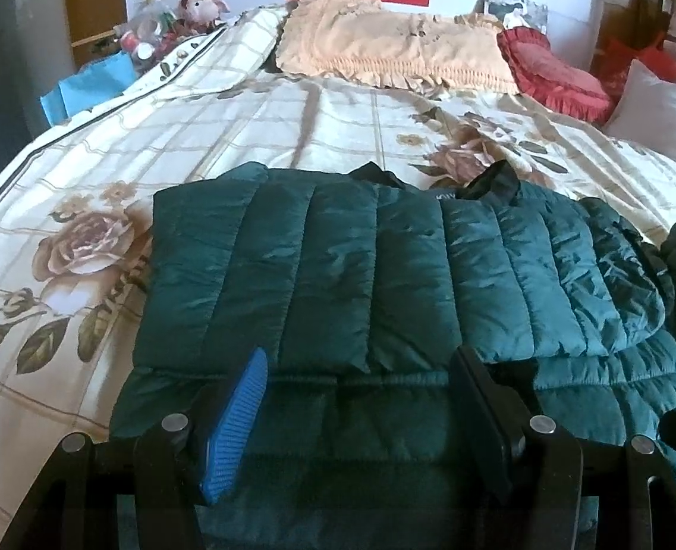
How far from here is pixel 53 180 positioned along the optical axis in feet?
1.301

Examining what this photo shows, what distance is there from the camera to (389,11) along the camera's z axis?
0.887 m

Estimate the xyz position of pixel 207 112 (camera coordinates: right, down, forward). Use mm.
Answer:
(-226, -274, 553)

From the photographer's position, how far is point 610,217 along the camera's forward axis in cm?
29.6

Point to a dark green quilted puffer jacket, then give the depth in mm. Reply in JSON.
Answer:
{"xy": [391, 281], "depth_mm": 216}

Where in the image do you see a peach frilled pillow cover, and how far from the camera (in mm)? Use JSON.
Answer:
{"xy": [391, 43], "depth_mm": 808}

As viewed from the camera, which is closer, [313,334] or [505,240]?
[313,334]

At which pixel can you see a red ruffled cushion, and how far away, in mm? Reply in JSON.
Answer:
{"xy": [552, 72], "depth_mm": 768}

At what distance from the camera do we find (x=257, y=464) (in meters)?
0.160

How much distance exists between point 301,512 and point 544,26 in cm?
140.3

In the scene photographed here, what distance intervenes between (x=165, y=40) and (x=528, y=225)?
42.26 inches

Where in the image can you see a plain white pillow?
(670,120)

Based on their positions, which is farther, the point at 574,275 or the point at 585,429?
the point at 574,275

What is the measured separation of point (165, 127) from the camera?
51.8 centimetres

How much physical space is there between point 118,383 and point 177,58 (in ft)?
2.848

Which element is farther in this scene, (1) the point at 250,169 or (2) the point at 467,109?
(2) the point at 467,109

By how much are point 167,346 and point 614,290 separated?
320 millimetres

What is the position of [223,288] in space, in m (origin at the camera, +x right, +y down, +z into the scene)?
(-0.069, 0.008, 0.215)

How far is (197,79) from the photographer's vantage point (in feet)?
2.440

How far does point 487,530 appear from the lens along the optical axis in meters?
0.132

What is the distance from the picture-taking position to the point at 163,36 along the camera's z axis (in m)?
0.823
